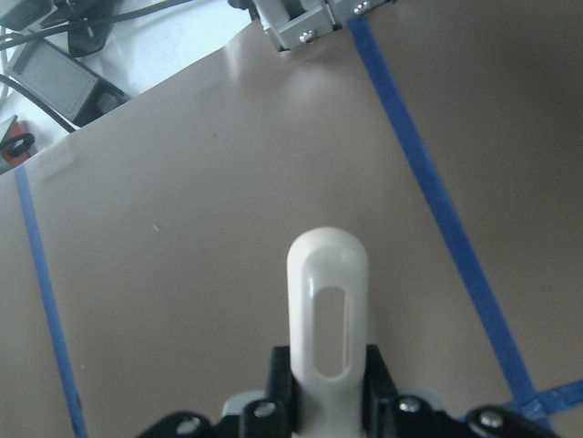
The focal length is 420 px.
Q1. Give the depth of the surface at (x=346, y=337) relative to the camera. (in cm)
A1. Somewhere near 14.2 cm.

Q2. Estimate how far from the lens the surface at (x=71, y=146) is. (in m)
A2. Around 0.288 m.

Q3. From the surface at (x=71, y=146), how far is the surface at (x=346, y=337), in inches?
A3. Straight line: 9.5 in.

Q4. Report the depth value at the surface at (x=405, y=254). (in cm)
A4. 21.3 cm or so.

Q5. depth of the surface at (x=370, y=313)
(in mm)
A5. Somewhere near 216 mm.

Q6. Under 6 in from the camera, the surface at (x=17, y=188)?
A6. nope

